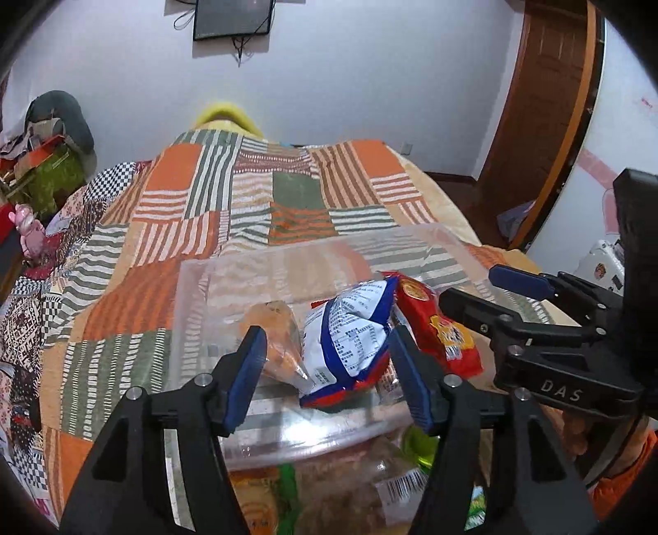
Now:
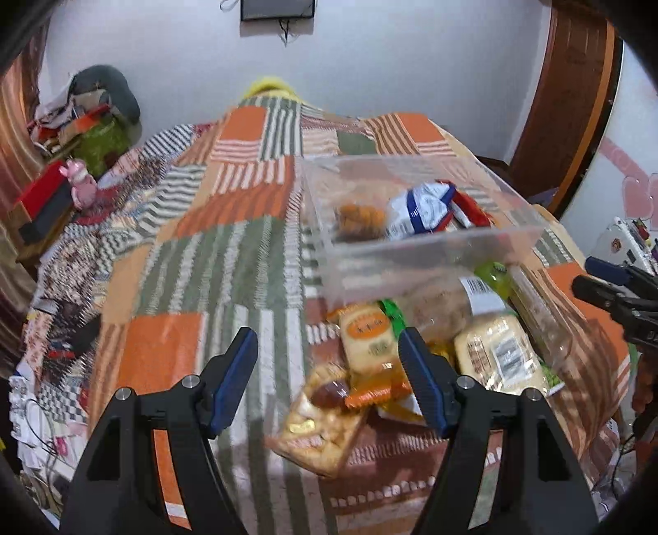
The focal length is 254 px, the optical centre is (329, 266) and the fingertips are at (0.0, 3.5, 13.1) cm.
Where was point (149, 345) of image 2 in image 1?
[75, 468]
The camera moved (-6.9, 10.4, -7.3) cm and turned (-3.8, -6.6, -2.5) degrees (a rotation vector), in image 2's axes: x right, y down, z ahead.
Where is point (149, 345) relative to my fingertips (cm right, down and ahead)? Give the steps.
In image 1: (75, 468)
Lens distortion: too large to triangulate
Estimated depth ~ 19.6 cm
Right of the camera ~ -17.9 cm
Down from the camera ~ 7.8 cm
Offset = (right, down, depth) - fingertips = (-17.9, 7.8, 19.6) - (0.0, 3.5, 13.1) = (-17.9, 4.3, 6.5) cm
Would closing now pinch that exact spot? no
